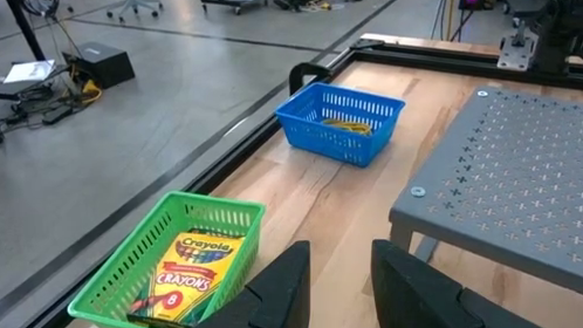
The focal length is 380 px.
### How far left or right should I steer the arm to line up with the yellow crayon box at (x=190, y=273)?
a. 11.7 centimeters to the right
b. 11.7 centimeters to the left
b.

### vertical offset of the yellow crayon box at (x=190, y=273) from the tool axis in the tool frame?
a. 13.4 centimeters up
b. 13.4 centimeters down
b.

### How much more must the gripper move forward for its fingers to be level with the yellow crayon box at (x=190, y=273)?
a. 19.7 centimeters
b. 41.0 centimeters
a.

